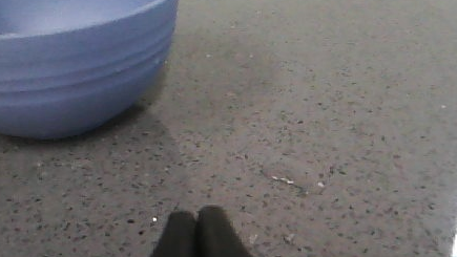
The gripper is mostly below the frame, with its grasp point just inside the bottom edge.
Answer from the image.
Is the gripper going to be short of the light blue bowl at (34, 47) even after moving 20 centimeters in the direction it points? Write 1 for yes and 0 for no.
0
vertical distance from gripper axis to the light blue bowl (gripper frame)?
Up 2.0 centimeters.
Compute the lateral displacement of the light blue bowl from the center of the fingertips.
Left 6.7 centimeters.
